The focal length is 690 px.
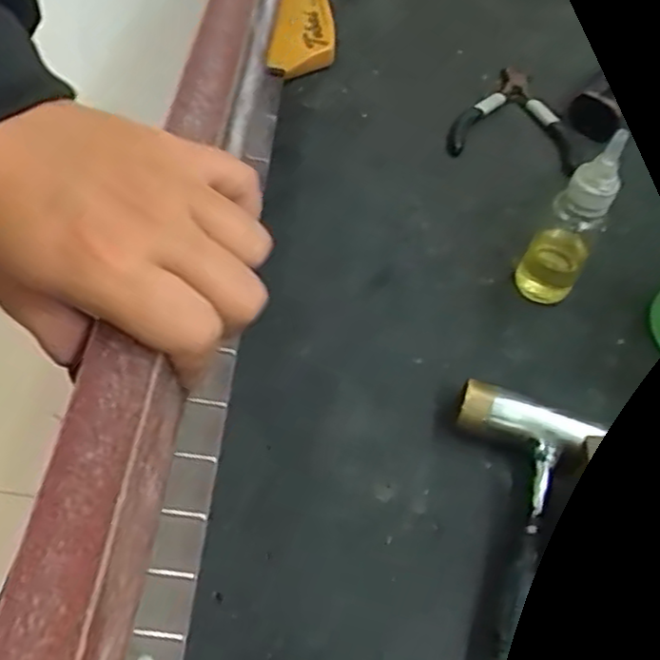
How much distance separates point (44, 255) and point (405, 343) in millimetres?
182

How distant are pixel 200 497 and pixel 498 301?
189 millimetres

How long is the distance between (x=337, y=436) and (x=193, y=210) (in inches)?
4.91

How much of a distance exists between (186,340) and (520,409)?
0.152 metres

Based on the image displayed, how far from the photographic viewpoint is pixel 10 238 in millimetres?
229

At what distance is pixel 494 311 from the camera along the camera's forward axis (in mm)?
361

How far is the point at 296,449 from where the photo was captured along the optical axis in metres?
0.310

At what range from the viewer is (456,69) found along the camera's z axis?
47.4 cm

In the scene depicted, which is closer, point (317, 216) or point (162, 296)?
point (162, 296)

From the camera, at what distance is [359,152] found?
1.398 ft

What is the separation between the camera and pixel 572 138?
43.3 cm

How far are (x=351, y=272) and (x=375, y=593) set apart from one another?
6.44 inches

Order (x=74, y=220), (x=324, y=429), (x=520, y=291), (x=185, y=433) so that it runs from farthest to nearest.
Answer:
(x=520, y=291), (x=324, y=429), (x=185, y=433), (x=74, y=220)

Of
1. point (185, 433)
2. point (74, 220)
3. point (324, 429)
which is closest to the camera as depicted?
point (74, 220)

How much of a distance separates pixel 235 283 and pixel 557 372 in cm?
17.3

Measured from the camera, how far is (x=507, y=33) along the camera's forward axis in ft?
1.746

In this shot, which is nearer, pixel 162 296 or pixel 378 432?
pixel 162 296

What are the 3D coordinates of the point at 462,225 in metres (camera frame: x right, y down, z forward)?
(0.074, -0.058, 0.387)

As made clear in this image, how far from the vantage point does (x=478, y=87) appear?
1.481 ft

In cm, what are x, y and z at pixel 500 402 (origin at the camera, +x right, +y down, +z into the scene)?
(7.4, 3.2, 30.2)

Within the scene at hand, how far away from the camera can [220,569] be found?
0.275 meters

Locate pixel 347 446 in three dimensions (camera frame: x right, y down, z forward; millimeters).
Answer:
(8, 52, 312)

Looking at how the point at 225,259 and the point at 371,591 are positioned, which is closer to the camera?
the point at 225,259
